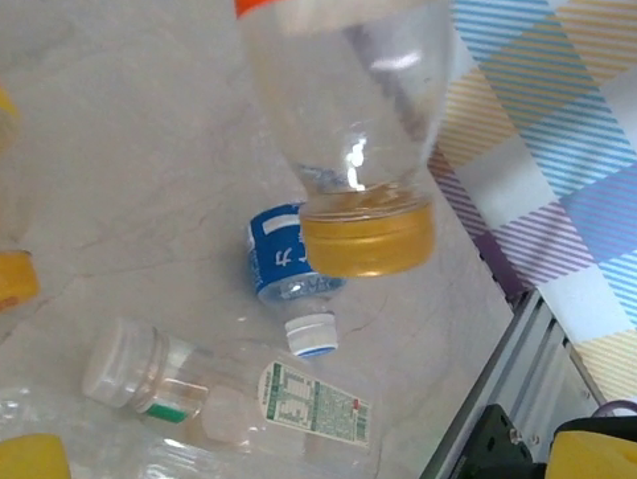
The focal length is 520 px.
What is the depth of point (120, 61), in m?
0.347
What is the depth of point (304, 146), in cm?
14.2
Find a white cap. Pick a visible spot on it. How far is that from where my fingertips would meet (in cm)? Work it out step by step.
Where the fingertips would meet: at (307, 461), depth: about 9.3 cm
White cap: at (312, 335), depth: about 31.3 cm
Forward = object depth - fingertip depth = 31.3 - 9.3 = 22.0 cm
Right of the fingertips: about 0.5 cm
Down from the fingertips: about 0.7 cm
Straight-line distance = sqrt(forward^2 + right^2 + down^2) = sqrt(22.0^2 + 0.5^2 + 0.7^2) = 22.0 cm
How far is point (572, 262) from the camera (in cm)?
60.4
